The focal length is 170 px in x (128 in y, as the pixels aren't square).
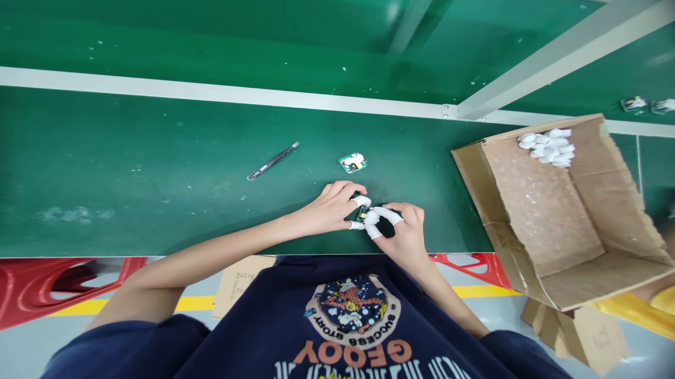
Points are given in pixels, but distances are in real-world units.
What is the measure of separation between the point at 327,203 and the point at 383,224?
124mm

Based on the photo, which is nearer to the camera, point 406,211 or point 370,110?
point 406,211

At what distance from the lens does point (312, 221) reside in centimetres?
24.8

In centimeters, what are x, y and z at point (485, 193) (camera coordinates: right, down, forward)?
(26.1, 0.7, 29.6)

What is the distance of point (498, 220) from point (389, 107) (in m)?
0.345

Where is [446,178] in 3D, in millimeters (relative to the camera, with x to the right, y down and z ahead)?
(213, -32, 331)

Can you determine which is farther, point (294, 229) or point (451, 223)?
point (451, 223)

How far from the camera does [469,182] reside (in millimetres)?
323

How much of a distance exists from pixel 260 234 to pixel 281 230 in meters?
0.032

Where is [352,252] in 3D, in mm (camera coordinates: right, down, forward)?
(23, 150, 305)

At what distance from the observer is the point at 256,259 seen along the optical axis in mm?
849

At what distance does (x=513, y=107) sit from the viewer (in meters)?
0.696

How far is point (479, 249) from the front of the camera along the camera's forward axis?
335 millimetres

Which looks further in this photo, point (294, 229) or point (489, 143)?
point (489, 143)

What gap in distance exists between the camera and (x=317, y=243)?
11.57 inches

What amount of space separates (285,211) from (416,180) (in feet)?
0.856

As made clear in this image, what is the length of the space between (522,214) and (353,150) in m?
0.401

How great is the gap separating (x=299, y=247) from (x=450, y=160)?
14.42 inches

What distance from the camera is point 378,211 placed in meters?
0.283

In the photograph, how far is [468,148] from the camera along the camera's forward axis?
293 mm

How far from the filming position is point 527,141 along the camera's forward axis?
0.344 meters
